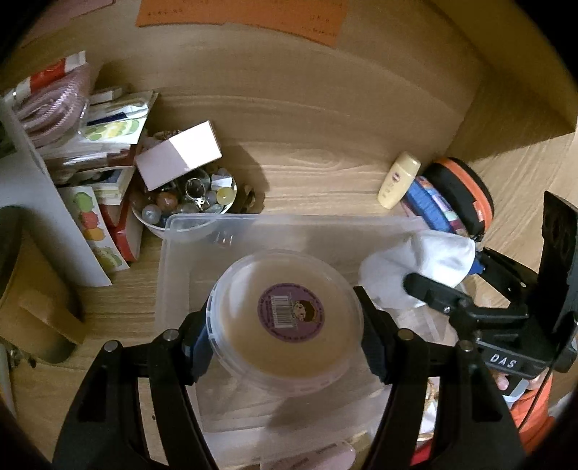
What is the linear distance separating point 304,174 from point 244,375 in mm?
281

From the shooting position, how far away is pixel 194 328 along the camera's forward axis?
0.259ft

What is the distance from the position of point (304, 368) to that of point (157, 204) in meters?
0.171

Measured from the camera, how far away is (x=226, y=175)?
0.216 meters

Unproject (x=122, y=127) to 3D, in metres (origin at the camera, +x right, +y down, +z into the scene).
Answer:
(-0.115, -0.074, 0.108)

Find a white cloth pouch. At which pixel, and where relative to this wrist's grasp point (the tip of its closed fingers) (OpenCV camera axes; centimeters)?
[419, 268], offset (9.0, -1.1, 0.2)

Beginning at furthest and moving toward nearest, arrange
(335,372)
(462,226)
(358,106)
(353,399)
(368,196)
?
1. (368,196)
2. (462,226)
3. (358,106)
4. (353,399)
5. (335,372)

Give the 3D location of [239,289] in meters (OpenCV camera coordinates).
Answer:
(-0.021, 0.024, 0.090)

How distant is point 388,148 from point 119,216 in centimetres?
37.2

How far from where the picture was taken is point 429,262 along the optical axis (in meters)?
0.128

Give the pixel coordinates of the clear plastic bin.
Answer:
[173,275]

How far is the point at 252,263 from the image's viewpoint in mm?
101

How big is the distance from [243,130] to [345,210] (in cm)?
19.2

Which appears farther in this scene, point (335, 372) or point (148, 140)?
point (148, 140)

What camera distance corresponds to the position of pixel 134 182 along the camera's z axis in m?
0.165

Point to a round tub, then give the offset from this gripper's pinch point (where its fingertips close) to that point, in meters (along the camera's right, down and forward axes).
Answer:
(285, 318), offset (-0.001, 0.000, -0.044)

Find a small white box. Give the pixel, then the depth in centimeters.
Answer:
(177, 157), 15.9 centimeters

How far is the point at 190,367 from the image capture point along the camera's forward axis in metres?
0.064

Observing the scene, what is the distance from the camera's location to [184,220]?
0.153 metres

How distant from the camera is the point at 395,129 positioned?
0.291 meters

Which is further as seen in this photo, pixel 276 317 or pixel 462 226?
pixel 462 226
